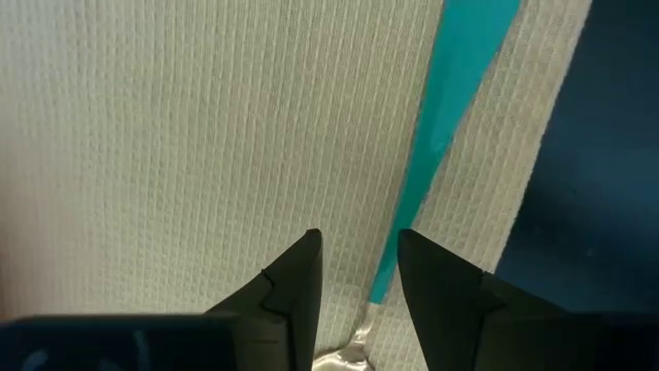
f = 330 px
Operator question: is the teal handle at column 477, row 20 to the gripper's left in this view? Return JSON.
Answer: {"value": false}
